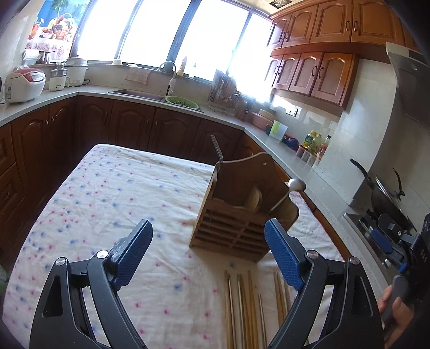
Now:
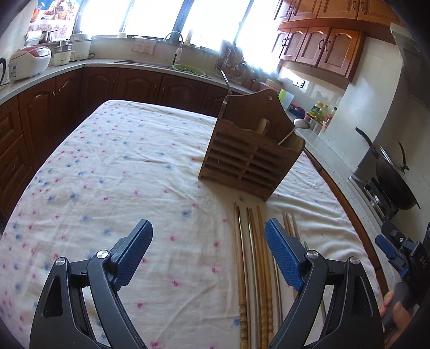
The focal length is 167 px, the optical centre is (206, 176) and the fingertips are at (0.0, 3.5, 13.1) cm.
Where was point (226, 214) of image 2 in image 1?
[217, 284]
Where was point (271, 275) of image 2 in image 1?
[259, 335]
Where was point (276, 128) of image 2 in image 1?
[269, 193]
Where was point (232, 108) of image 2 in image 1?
[223, 178]
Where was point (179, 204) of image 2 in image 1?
[171, 278]
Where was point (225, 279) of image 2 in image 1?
[216, 343]
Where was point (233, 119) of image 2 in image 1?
[225, 190]
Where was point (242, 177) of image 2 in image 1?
[233, 246]
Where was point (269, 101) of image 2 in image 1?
[263, 166]
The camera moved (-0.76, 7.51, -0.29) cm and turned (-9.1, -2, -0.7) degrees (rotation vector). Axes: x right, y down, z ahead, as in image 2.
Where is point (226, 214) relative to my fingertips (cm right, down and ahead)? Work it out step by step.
Same point in image 1: (217, 284)
Lens distortion: too large to triangulate
Depth by eye: about 24.9 cm
Right of the camera: about 3.0 cm
Down from the camera: about 5.9 cm
From the fingertips = (right, down, depth) - fingertips = (3.0, 5.9, 24.9) - (0.0, 3.5, 13.1) = (3.0, 2.4, 11.8) cm
Between the fingers? no
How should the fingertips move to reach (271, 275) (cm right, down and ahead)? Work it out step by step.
Same point in image 1: (259, 335)
Lens distortion: too large to triangulate
Depth by eye: about 18.7 cm
Right of the camera: about 9.0 cm
Down from the camera: about 13.7 cm
From the fingertips = (right, down, depth) - fingertips = (9.0, 13.7, 18.7) - (0.0, 3.5, 13.1) = (9.0, 10.2, 5.6) cm
Between the fingers? no
